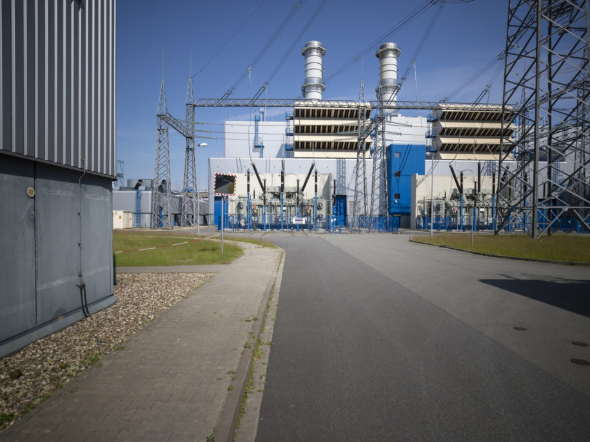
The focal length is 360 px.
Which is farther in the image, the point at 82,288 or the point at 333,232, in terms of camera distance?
the point at 333,232

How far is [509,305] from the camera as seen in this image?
23.0 ft

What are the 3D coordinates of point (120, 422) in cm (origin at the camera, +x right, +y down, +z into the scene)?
(-140, 162, 289)

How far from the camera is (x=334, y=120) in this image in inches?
2270

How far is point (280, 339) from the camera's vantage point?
5.17 meters

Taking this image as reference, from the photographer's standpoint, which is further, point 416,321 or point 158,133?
point 158,133

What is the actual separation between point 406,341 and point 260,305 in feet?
9.31

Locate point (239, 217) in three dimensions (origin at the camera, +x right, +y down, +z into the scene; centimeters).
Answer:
(-667, -44, 4318)

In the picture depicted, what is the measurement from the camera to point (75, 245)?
235 inches

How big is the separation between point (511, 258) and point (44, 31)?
55.2ft

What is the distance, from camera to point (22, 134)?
470 centimetres

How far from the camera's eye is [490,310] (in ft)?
21.6

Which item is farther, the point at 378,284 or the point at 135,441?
the point at 378,284

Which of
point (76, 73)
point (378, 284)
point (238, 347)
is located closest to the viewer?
point (238, 347)

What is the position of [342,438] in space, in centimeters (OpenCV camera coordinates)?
(37, 171, 281)

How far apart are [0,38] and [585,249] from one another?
21428mm

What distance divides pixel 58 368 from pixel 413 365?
4097mm

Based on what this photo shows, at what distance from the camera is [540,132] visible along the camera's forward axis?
27.7 metres

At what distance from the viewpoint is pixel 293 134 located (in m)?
57.8

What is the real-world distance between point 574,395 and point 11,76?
7.24m

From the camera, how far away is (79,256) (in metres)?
6.11

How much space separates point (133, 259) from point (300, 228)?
28131 mm

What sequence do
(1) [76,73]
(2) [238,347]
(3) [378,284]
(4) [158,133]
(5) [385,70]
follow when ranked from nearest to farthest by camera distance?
(2) [238,347], (1) [76,73], (3) [378,284], (4) [158,133], (5) [385,70]
